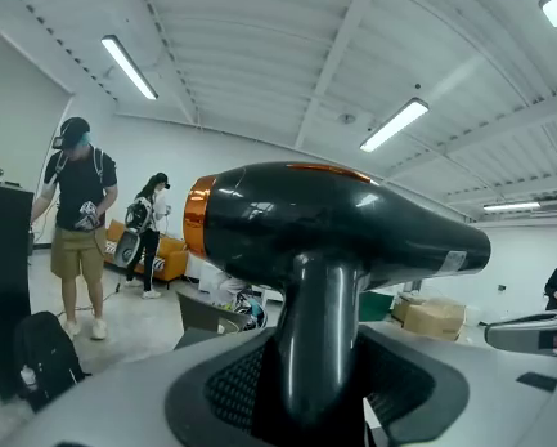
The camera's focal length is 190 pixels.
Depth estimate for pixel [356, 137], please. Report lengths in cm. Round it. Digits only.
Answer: 267
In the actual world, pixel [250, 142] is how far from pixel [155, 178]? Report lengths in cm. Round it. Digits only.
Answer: 173
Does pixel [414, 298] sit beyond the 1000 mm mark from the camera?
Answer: yes
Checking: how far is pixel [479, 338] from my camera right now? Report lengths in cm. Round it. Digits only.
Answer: 207
